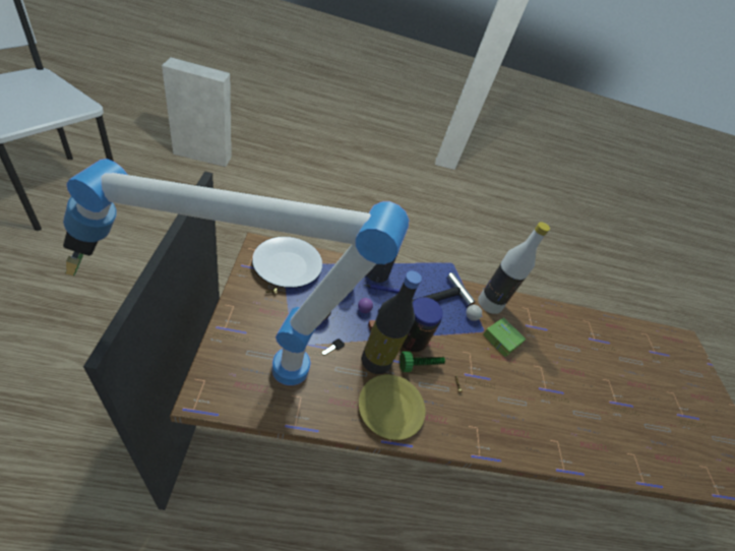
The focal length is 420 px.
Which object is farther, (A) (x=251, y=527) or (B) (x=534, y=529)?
(B) (x=534, y=529)

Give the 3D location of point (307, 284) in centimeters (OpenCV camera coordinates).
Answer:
(-15.7, 2.3, 111.9)

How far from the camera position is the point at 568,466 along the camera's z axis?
0.929 metres

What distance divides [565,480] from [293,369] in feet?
2.125

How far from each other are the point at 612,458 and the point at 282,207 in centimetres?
94.1

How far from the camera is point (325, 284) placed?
69.2cm

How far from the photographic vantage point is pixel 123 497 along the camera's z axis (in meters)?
1.310

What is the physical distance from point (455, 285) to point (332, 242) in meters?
1.174

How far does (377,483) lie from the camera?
1495mm

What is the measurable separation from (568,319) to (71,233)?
1.246 m

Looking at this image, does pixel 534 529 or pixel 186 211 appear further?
pixel 534 529

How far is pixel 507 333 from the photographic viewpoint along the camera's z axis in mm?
1117

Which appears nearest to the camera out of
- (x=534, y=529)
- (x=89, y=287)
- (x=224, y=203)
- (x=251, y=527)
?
(x=224, y=203)

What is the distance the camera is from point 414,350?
1034 millimetres

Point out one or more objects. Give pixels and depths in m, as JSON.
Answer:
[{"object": "bolt", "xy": [421, 361], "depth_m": 0.997}, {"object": "bottle", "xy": [390, 327], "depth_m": 0.852}, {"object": "jar", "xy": [423, 324], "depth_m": 0.965}]

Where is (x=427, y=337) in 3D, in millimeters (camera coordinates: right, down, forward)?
(143, 146, 997)

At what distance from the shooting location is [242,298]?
1.044 meters

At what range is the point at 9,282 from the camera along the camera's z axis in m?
1.717
